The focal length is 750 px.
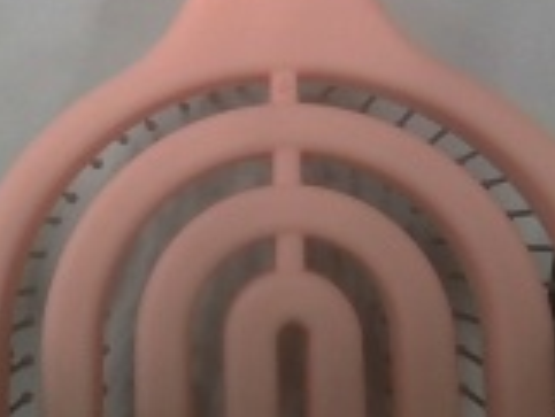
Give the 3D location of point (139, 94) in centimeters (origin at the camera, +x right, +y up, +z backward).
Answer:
(-1.4, 1.2, -7.5)

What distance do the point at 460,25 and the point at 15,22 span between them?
70 millimetres

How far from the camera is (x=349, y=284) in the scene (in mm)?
75

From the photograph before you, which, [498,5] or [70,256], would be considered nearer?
[70,256]

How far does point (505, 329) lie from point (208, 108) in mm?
36

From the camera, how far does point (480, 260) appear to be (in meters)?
0.075

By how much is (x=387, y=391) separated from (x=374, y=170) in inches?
0.87

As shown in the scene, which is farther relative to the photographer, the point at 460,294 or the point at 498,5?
the point at 498,5

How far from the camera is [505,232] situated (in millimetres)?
75

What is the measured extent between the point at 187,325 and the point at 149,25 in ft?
0.200

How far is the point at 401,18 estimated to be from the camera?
0.118 meters

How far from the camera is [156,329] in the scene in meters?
0.070

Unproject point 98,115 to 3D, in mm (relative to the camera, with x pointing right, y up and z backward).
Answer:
(-18, 9, -75)

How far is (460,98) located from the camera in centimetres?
7.8

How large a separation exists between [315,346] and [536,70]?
0.228 feet

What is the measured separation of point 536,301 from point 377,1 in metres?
0.034

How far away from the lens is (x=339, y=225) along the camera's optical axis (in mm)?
73

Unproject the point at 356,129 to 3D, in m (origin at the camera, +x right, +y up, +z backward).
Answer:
(0.008, 0.008, -0.075)

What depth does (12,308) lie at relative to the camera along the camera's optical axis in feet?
0.244

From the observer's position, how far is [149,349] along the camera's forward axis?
0.070m
